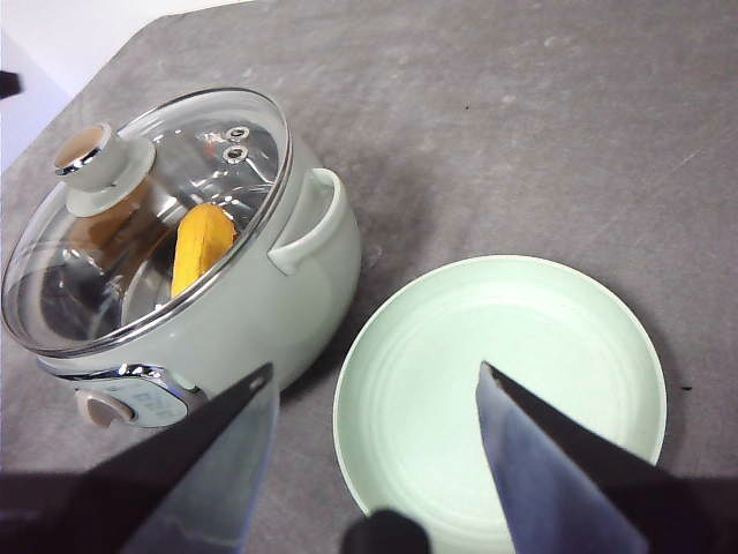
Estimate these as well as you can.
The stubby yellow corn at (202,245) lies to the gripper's left.
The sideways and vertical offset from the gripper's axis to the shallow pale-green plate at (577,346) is 12.6 centimeters to the right and 8.9 centimeters down.
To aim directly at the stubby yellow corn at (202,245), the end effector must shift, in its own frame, down.
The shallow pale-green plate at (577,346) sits 33.0 centimeters from the camera.
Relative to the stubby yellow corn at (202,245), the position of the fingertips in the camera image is lower.
